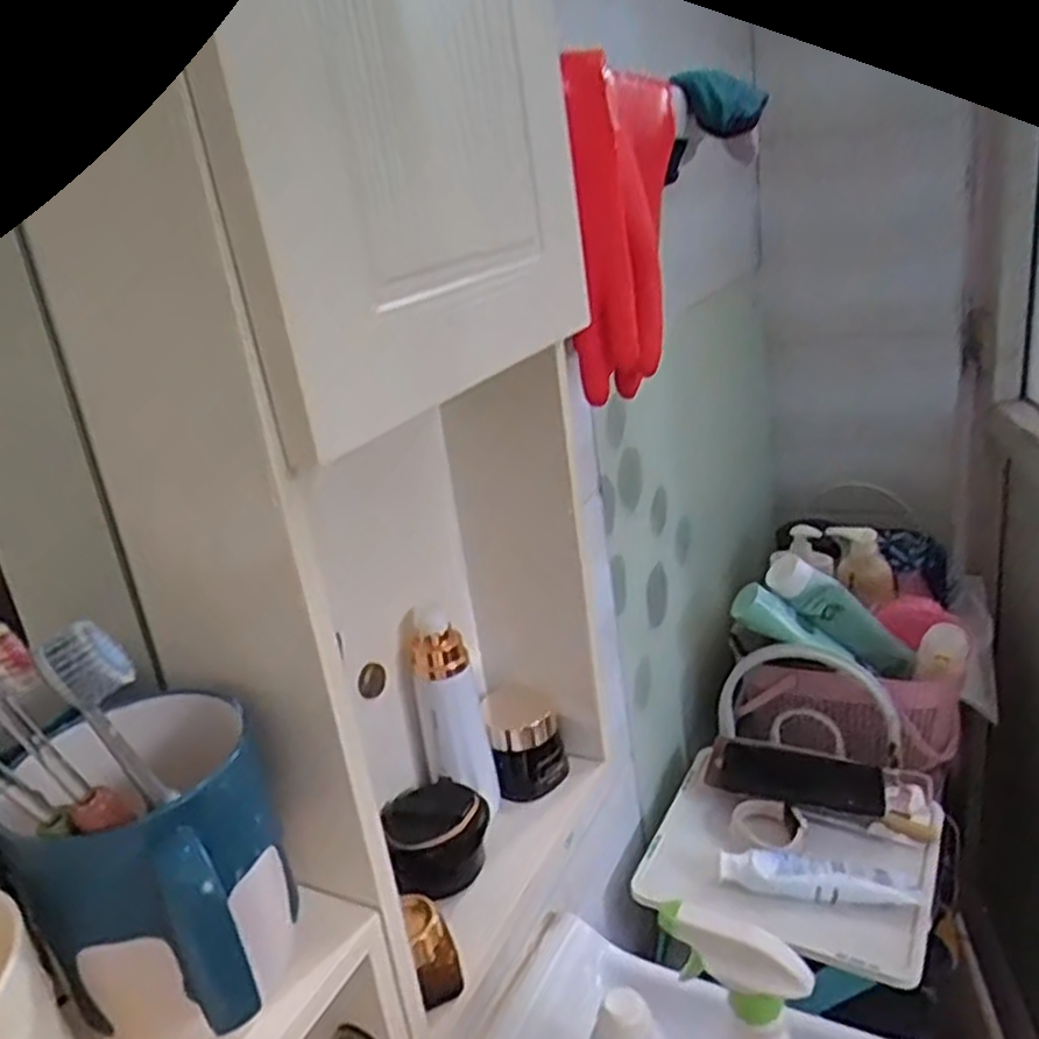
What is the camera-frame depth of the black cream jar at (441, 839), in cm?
49.0
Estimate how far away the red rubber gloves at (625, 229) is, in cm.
59.2
